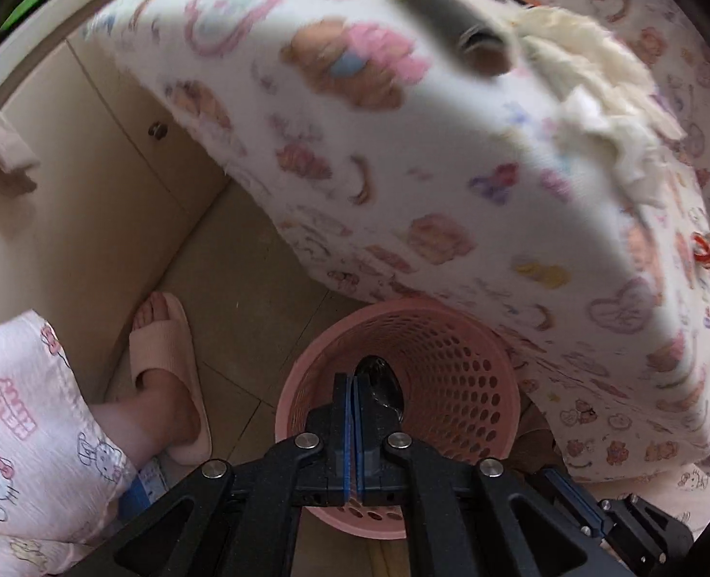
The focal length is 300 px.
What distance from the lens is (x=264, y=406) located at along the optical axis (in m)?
0.416

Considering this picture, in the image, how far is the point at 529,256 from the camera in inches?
3.03

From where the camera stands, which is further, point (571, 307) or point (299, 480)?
point (571, 307)

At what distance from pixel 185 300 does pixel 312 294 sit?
8.25 inches

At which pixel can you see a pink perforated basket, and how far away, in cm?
(300,369), 23.3 cm

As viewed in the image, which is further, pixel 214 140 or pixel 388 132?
pixel 214 140

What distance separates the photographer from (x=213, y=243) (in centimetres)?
44.7

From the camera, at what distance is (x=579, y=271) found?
6.6 centimetres

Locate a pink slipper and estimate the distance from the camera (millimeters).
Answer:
(156, 344), 343 millimeters

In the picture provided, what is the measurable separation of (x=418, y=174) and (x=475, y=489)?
0.084 meters

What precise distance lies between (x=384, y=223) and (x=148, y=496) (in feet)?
1.592

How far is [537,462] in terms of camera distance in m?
0.350

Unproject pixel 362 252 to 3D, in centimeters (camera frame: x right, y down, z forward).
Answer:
(0.5, -2.4, 19.5)

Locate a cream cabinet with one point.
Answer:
(83, 200)

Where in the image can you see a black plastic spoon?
(379, 383)

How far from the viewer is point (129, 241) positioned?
0.931 ft

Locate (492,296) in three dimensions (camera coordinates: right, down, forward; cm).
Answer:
(6.5, 0.3, 12.9)

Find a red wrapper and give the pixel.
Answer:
[707, 249]

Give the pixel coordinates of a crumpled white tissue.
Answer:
(589,80)

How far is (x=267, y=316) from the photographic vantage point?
17.43 inches

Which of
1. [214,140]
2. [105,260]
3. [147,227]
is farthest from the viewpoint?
[147,227]

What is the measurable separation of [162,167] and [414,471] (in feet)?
1.210

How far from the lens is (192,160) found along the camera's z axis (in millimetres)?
322
